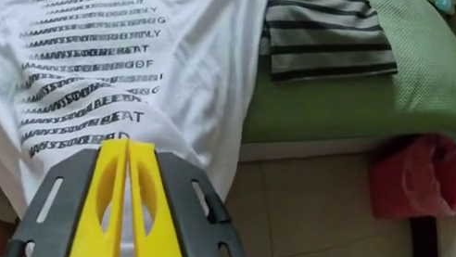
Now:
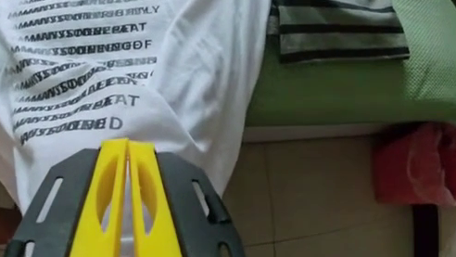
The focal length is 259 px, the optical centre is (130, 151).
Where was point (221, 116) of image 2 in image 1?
[219, 131]
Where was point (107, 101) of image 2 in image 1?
[114, 117]
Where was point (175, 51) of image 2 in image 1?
[177, 71]
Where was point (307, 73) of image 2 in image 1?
[298, 91]
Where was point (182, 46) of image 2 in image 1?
[183, 67]
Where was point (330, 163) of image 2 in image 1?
[326, 181]
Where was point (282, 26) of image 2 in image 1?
[273, 47]
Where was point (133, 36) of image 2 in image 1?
[136, 57]
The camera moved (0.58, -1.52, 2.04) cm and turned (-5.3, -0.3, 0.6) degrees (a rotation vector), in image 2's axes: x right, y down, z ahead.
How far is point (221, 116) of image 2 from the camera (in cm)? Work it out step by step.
In image 1: (219, 131)
Lens distortion: small
Without the rotation = (219, 131) rotated by (5.3, 0.3, -0.6) degrees = (221, 106)
Shift in y = 106 - 116 = -10 px
Pixels from centre = 106 - 151 = -45 px
Depth = (focal length · move down - pixels from centre · move ahead) / shift = (259 · (-1.52) - (-45) · 2.04) / (-10) = (-393.68 - (-91.8)) / (-10) = -301.88 / (-10) = 30.2 cm
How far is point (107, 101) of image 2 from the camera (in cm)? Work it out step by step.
In image 1: (114, 117)
Lens distortion: small
Without the rotation = (114, 117) rotated by (5.3, 0.3, -0.6) degrees = (115, 92)
Shift in y = 92 - 101 = -9 px, too small to triangulate
Depth ≈ 25.7 cm
